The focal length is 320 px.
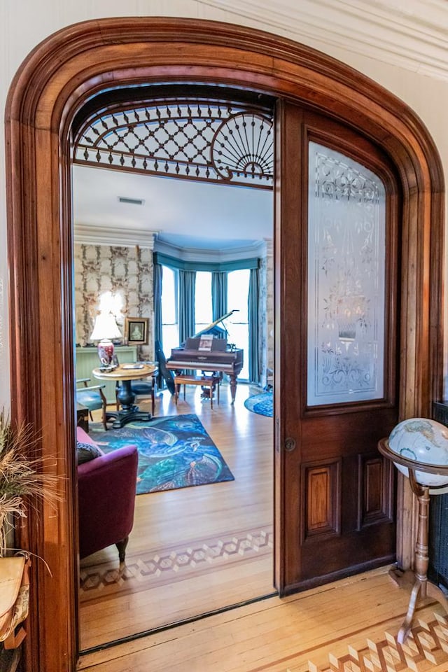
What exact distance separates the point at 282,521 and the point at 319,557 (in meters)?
0.37

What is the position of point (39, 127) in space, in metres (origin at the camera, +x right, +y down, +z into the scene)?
(-0.71, -0.80, 1.24)

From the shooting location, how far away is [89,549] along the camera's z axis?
1891mm

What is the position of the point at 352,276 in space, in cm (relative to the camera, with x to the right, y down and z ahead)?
(78, -36, 195)

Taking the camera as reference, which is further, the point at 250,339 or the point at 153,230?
the point at 250,339

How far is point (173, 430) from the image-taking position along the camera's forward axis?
4609 millimetres

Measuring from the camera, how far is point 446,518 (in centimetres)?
183

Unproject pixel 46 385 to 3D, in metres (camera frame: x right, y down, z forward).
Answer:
(-0.71, 0.20, 1.29)

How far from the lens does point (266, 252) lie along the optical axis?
717cm

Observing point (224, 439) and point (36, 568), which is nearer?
point (36, 568)

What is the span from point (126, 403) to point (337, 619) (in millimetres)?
4046

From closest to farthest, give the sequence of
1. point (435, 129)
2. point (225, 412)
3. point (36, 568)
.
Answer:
point (36, 568)
point (435, 129)
point (225, 412)

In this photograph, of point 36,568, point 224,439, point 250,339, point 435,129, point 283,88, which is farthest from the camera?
point 250,339

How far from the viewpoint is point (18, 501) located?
3.55 ft

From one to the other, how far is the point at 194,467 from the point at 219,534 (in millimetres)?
1097

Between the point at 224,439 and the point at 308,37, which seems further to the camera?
the point at 224,439

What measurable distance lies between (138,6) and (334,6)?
0.96m

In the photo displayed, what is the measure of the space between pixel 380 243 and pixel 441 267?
1.20 ft

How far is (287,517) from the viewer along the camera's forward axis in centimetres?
178

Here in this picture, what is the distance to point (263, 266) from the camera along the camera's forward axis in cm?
750

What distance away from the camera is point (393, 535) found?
6.78 feet

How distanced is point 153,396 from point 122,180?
10.4 feet

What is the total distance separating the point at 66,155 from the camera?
1383 millimetres
